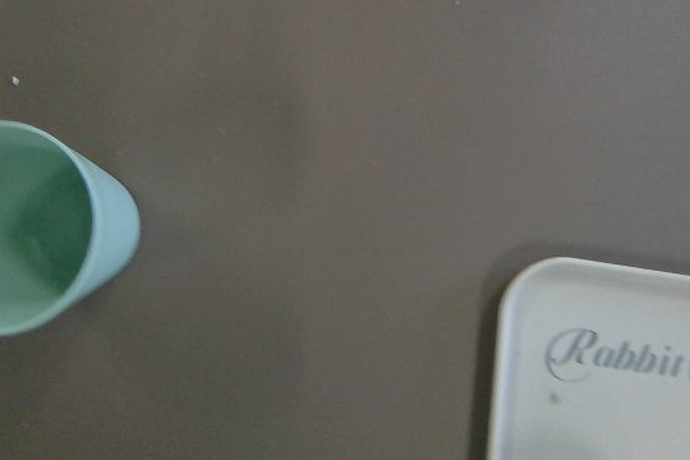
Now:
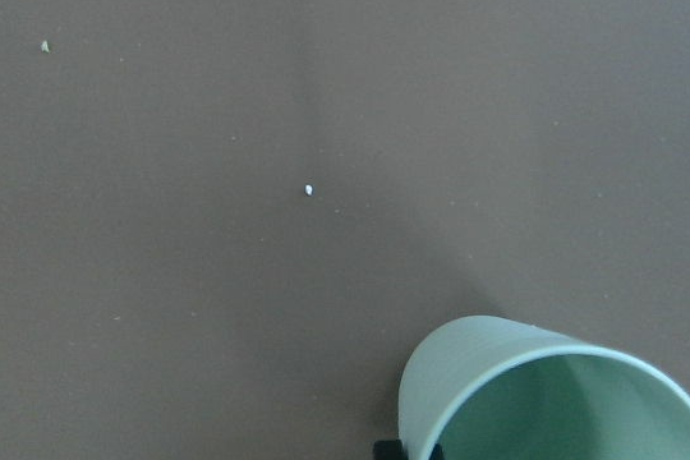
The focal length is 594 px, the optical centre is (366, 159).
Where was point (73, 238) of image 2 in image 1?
out of view
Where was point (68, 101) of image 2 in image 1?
out of view
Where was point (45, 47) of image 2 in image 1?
out of view
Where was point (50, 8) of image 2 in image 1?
out of view
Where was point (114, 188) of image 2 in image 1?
out of view
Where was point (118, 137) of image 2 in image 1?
out of view
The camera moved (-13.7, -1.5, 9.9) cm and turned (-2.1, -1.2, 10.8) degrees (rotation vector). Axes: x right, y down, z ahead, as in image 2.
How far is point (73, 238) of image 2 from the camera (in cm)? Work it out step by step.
In image 1: out of view, so can't triangulate
Depth by eye ≈ 21.7 cm
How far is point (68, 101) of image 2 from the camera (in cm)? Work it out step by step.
In image 1: out of view, so can't triangulate
Depth by eye ≈ 22.1 cm
